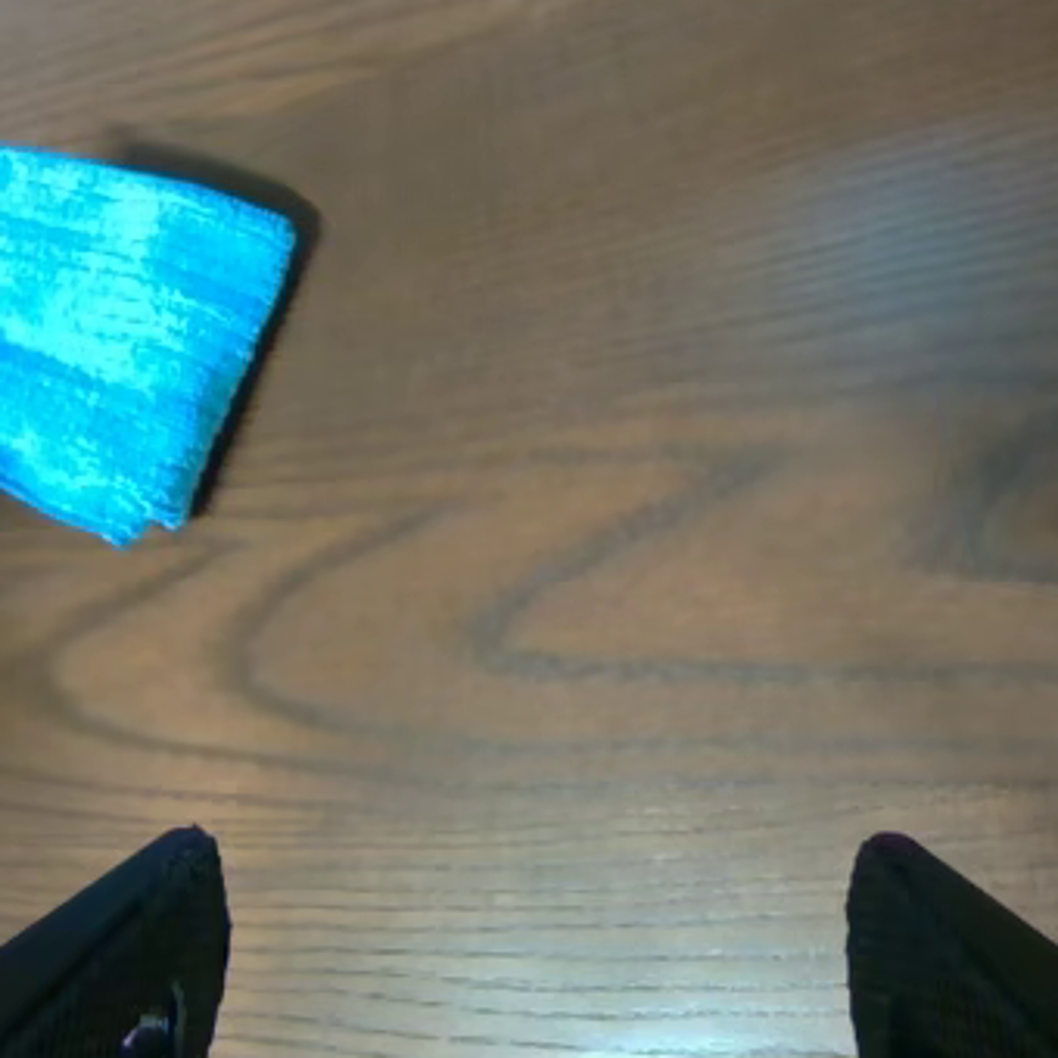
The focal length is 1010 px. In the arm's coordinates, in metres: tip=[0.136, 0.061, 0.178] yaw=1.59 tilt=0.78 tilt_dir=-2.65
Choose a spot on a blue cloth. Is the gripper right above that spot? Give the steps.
Blue cloth: at (54, 356)
Going straight down, the gripper lands at: (824, 838)
Offset right in the image ~ -0.252 m
Offset up in the image ~ 0.163 m
Image right, in the arm's axes = (cos(yaw), sin(yaw)) = (cos(1.59), sin(1.59)) = (-0.019, 1.000)
Image up, in the arm's axes = (-sin(yaw), cos(yaw)) = (-1.000, -0.019)
Move = offset right * image right + offset up * image up = -0.252 * (-0.019, 1.000) + 0.163 * (-1.000, -0.019) = (-0.158, -0.255) m
New position = tip + move = (0.136, 0.061) + (-0.158, -0.255) = (-0.022, -0.194) m
Length of the move = sqrt((-0.158)**2 + (-0.255)**2) = 0.300 m
Lined up (within 0.02 m)? 0.300 >= 0.02, so no
